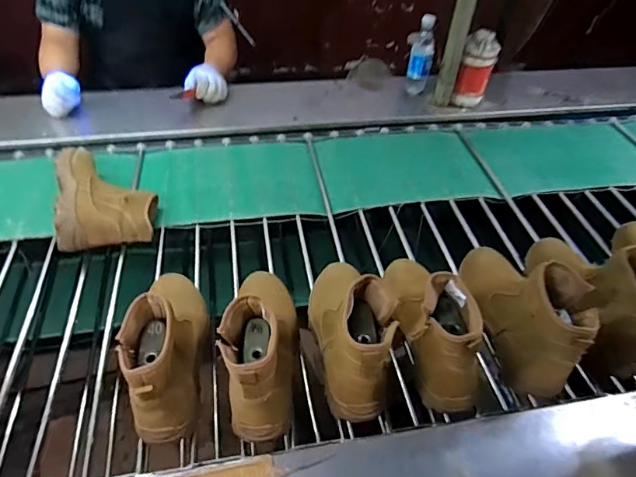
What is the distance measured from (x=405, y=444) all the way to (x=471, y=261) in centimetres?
34.4

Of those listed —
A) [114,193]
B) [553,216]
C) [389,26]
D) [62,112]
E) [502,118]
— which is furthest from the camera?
[389,26]

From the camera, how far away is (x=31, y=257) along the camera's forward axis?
3.299 ft

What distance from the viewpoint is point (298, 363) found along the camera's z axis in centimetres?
109.3

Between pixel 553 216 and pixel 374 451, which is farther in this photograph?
pixel 553 216

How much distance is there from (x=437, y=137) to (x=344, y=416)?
2.708 feet

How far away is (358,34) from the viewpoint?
8.179ft

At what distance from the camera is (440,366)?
656 millimetres

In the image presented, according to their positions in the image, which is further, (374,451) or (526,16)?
(526,16)

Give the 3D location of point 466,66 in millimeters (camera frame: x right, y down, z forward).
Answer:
(383, -443, 1211)

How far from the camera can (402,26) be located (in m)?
2.501

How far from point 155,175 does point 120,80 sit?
0.530 meters

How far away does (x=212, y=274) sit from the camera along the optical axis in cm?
130.3

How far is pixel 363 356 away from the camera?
59.3cm

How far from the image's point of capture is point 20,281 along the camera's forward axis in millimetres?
1013

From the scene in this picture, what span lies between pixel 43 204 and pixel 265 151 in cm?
50.3

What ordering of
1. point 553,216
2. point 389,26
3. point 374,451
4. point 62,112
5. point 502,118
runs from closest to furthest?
1. point 374,451
2. point 553,216
3. point 62,112
4. point 502,118
5. point 389,26

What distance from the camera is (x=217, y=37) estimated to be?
138.7 cm

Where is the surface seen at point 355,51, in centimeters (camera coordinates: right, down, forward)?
(20.4, -101.1, 255.0)

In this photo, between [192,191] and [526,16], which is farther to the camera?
[526,16]

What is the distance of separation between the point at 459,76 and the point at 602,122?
468mm

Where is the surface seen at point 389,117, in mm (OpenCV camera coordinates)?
(196, -329, 1285)

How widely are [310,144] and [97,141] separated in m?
0.521
